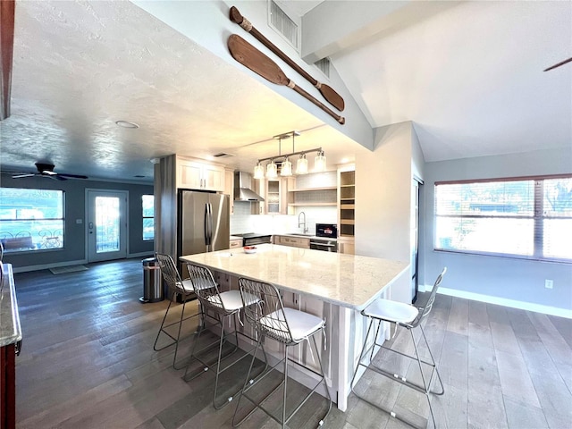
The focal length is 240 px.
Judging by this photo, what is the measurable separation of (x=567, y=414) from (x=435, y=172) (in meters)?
3.42

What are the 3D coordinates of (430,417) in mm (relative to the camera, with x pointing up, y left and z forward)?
(-1415, -1005, 1646)

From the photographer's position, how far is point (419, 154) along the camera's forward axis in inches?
145

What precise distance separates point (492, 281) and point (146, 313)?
17.3 feet

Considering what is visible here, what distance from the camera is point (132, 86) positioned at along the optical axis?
5.47ft

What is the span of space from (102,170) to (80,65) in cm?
484

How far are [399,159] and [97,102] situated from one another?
128 inches

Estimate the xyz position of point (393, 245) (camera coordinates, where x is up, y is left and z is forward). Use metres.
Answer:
(-0.41, -1.44, 3.16)

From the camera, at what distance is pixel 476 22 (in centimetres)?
184

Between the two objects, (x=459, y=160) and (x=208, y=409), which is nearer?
(x=208, y=409)

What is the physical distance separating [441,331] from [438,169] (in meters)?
2.71

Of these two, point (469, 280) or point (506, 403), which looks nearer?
point (506, 403)

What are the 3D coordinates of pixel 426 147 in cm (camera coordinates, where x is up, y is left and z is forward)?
(107, -223, 375)

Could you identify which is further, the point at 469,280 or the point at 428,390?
the point at 469,280

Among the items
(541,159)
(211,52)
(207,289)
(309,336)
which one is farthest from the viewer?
(541,159)

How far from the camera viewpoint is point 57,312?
3316 millimetres

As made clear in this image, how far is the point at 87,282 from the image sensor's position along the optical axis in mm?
4703

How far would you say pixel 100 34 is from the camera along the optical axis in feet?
3.90

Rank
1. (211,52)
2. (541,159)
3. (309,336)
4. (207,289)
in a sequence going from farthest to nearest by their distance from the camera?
1. (541,159)
2. (207,289)
3. (309,336)
4. (211,52)

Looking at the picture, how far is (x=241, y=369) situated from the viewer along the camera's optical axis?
2.14m

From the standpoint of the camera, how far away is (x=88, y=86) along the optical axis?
65.0 inches

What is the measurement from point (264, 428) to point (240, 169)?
4270mm

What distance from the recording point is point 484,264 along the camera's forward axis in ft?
12.5
